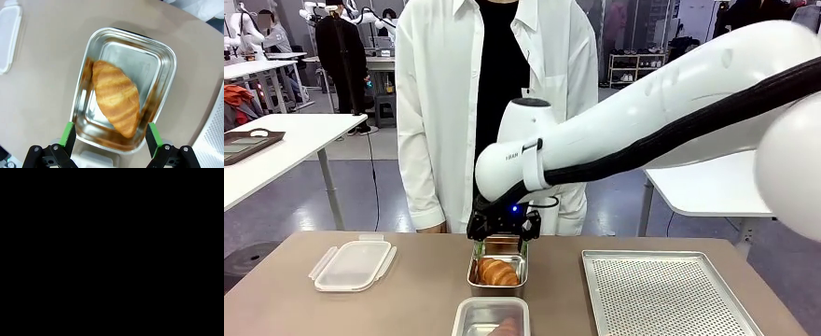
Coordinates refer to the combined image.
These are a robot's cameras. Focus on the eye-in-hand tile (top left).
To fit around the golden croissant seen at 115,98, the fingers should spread 65 millimeters.
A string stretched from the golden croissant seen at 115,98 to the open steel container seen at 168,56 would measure 97 millimeters.
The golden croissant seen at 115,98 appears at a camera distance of 183 millimeters.
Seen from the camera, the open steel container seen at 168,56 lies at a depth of 166 millimeters.
